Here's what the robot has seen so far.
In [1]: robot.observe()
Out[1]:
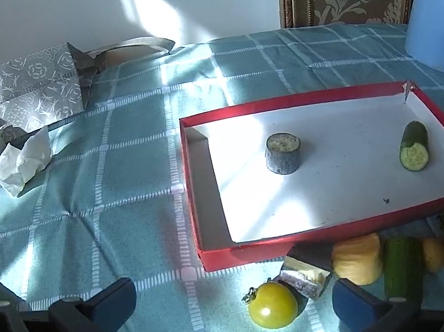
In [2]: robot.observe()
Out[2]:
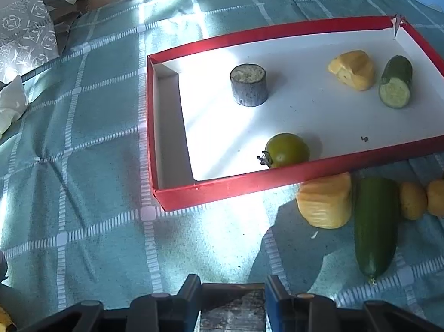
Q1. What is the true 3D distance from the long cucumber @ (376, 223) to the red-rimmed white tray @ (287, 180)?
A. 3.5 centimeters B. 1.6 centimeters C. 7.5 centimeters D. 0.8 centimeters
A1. C

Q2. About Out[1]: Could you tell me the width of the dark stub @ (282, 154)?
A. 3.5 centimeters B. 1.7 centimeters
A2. A

